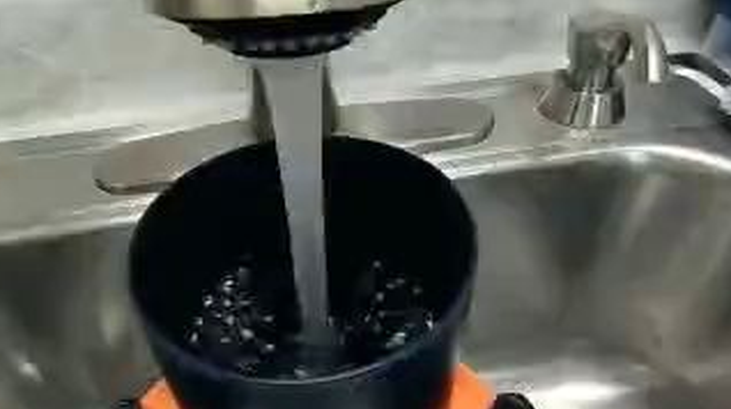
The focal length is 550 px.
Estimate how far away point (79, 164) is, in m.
0.36
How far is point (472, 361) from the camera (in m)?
0.43
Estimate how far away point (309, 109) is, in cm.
10.7
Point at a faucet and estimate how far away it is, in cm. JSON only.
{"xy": [582, 97], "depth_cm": 35.2}
